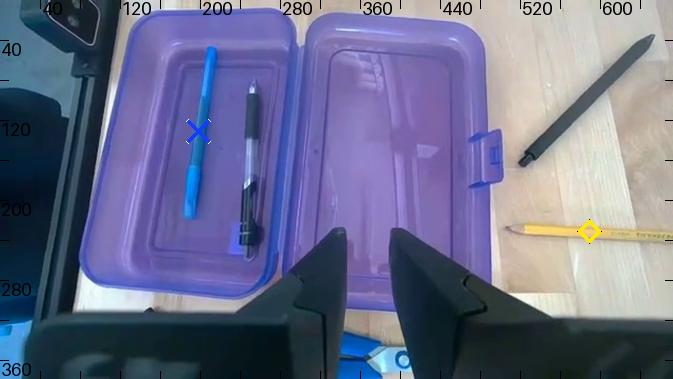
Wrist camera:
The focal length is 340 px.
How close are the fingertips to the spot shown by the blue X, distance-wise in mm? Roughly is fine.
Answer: The spot shown by the blue X lies roughly 221mm from the fingertips.
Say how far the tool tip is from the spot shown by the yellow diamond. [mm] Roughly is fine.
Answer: Right now, the spot shown by the yellow diamond is 208mm from the gripper tips.
